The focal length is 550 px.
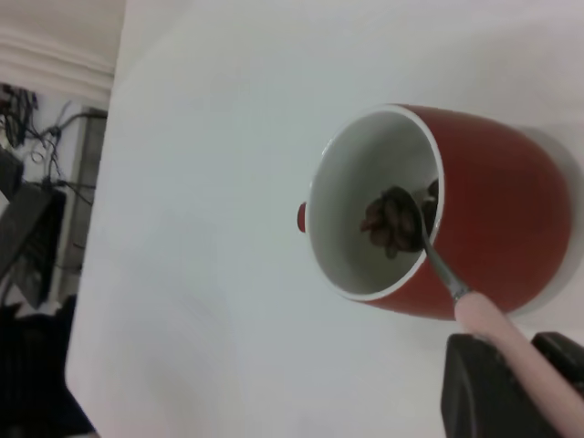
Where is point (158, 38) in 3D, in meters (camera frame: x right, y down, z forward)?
(-0.150, -0.216, 0.651)

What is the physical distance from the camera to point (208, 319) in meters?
0.487

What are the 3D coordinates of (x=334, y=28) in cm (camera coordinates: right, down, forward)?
(3.3, -13.6, 38.9)

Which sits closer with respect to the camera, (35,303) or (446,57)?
(446,57)

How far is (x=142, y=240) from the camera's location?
62.9cm

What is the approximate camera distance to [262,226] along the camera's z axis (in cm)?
43.5

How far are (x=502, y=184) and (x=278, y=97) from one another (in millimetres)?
261

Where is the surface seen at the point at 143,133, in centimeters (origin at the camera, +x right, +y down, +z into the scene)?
(-17.0, -10.8, 66.1)

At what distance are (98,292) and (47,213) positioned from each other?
0.535 metres

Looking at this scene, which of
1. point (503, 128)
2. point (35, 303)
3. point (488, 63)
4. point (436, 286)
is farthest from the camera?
point (35, 303)

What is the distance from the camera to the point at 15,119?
5.652 ft

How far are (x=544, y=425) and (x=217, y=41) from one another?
49.8 centimetres

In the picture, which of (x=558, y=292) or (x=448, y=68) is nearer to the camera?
(x=558, y=292)

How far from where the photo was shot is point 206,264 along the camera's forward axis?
1.646 ft

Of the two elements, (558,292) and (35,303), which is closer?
(558,292)

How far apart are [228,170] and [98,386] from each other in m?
0.369

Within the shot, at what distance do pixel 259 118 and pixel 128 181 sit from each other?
0.289 meters

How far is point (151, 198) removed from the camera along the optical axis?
0.622m

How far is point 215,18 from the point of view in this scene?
538 millimetres

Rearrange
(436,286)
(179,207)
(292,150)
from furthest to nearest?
(179,207), (292,150), (436,286)

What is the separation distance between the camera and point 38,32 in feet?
2.333

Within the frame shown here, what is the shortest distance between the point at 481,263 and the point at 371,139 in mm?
68

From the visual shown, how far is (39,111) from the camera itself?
149.0 cm
